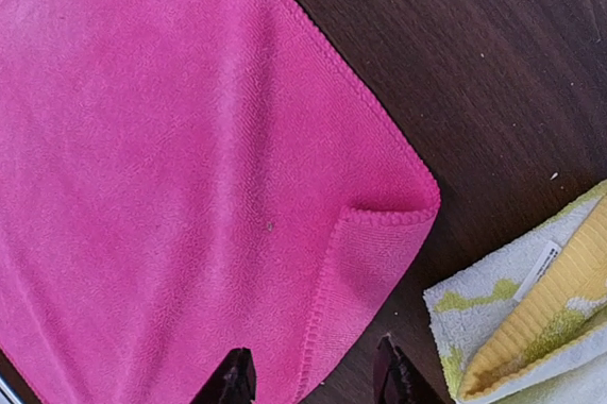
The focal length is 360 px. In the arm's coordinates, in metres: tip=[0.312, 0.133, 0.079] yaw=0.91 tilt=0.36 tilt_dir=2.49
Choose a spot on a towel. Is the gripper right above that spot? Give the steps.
Towel: pixel (539, 325)
Spot straight below the gripper: (315, 287)
Error right in the image ≈ 0.092 m
Error up in the image ≈ -0.013 m
Image right, in the arm's axes = (cos(yaw), sin(yaw)) = (cos(0.91), sin(0.91)) = (0.614, 0.790)
Image up, in the arm's axes = (-sin(yaw), cos(yaw)) = (-0.790, 0.614)
Move = error right × image right + error up × image up = 0.092 × (0.614, 0.790) + (-0.013) × (-0.790, 0.614) = (0.067, 0.065) m
Goal = tip + move = (0.312, 0.133) + (0.067, 0.065) = (0.379, 0.198) m
Length of the move = √(0.067² + 0.065²) = 0.093 m
Lined up (within 0.02 m)? 0.093 ≥ 0.02, so no
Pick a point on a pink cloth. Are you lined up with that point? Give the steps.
Pink cloth: pixel (191, 189)
Spot straight below the gripper: (315, 287)
Error right in the image ≈ -0.056 m
Error up in the image ≈ 0.044 m
Image right, in the arm's axes = (cos(yaw), sin(yaw)) = (cos(0.91), sin(0.91)) = (0.614, 0.790)
Image up, in the arm's axes = (-sin(yaw), cos(yaw)) = (-0.790, 0.614)
Move = error right × image right + error up × image up = -0.056 × (0.614, 0.790) + 0.044 × (-0.790, 0.614) = (-0.069, -0.017) m
Goal = tip + move = (0.312, 0.133) + (-0.069, -0.017) = (0.243, 0.116) m
Length of the move = √((-0.069)² + (-0.017)²) = 0.071 m
Lined up (within 0.02 m)? 0.071 ≥ 0.02, so no
